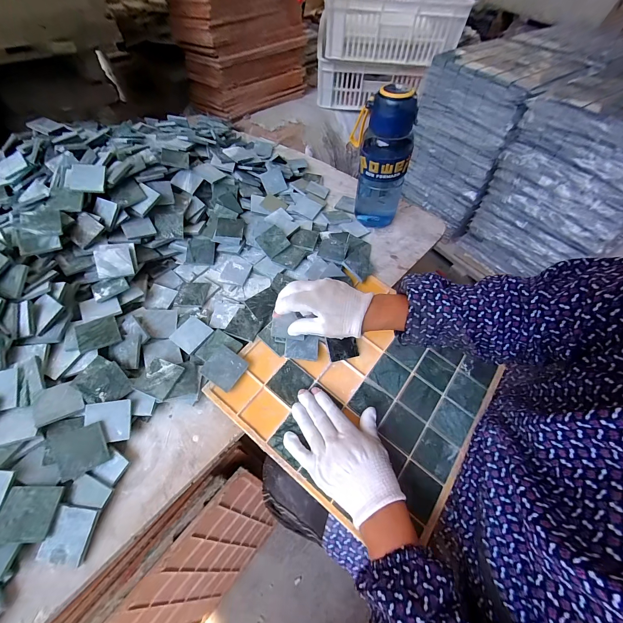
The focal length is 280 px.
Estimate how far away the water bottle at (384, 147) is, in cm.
51.8
